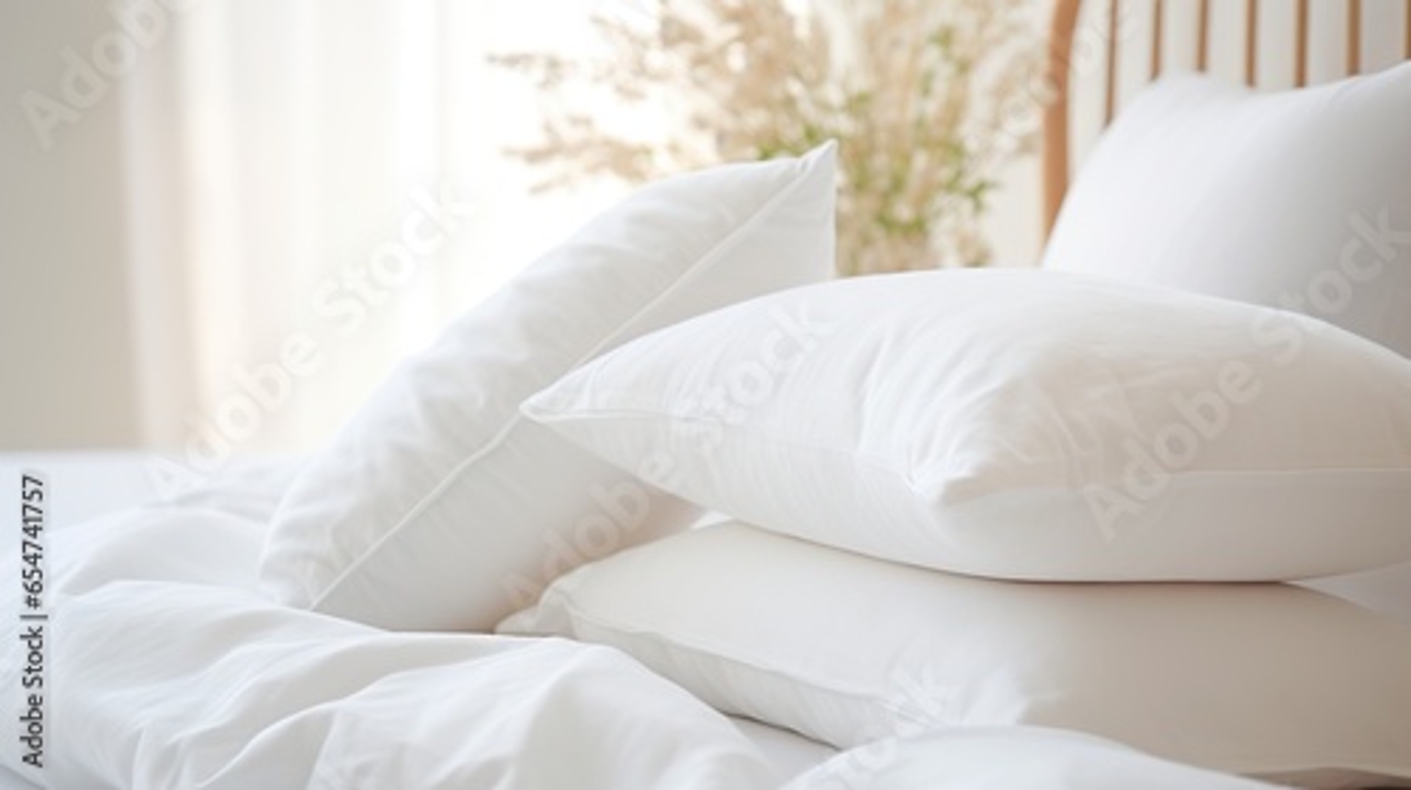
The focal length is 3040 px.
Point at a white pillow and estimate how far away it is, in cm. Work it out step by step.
Pixel: (498, 472)
Edges: (311, 608), (831, 145)
Size in the image = sqrt((831 - 311)^2 + (608 - 145)^2) = 696 px
True size ≈ 56.0 cm
Distance = focal length * true size / size in the image = 3040 * 56.0 / 696 = 244.6 cm
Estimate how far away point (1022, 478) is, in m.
1.932
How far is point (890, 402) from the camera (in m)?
2.077
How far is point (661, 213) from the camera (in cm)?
250.7
